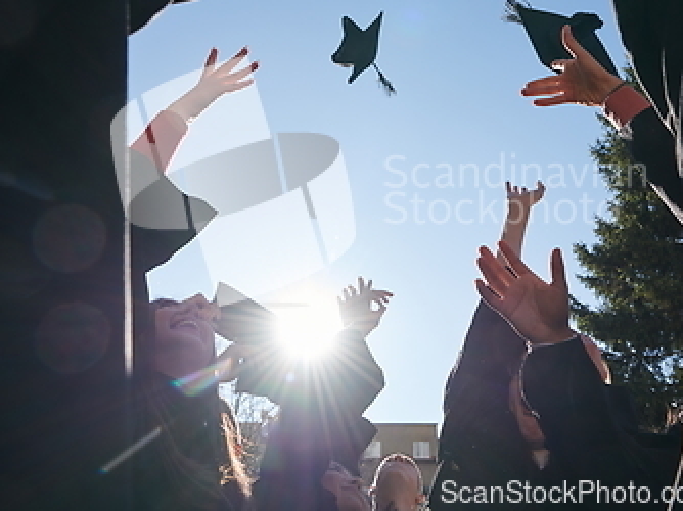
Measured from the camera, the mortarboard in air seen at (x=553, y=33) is 2322 millimetres away.
